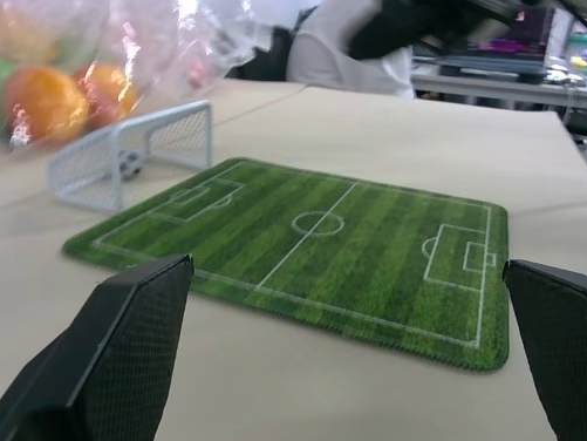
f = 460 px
[INFO] depth at the tiny soccer ball (m): 0.353
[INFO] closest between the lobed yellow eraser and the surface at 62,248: Not visible.
